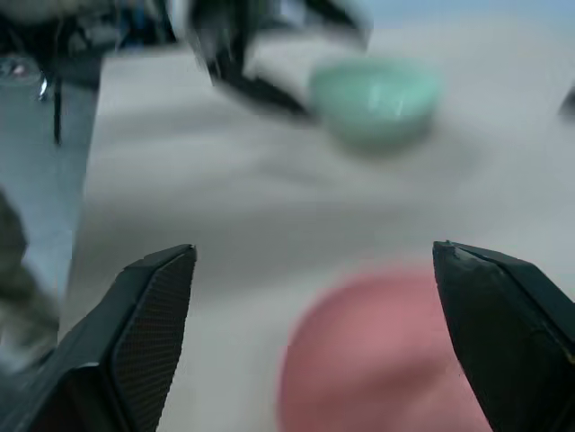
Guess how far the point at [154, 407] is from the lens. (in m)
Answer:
0.071 m.
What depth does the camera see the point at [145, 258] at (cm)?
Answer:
9.1 cm.
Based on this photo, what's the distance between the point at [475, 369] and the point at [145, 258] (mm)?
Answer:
82 mm.
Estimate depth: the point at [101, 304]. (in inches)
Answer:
2.7 in.
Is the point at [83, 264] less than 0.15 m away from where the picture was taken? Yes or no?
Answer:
No.
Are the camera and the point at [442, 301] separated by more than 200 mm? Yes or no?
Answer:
No.
